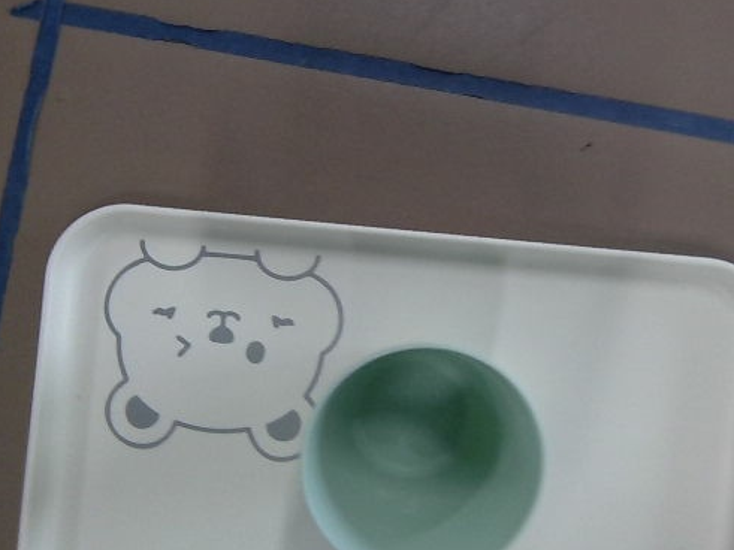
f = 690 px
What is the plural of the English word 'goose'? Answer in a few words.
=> The plural is 'geese'.
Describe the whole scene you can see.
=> A pale cream tray with rounded corners lies on a brownish surface, with a mint-green cup standing on it. A grey line drawing of a winking bear's face is printed on the tray and appears upside down. Strips of blue tape run along the surface beyond the tray and down the left side.
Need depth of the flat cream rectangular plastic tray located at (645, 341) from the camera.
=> Looks like 0.297 m.
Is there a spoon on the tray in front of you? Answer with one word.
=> No
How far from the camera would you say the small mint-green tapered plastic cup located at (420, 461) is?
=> 0.299 m or so.
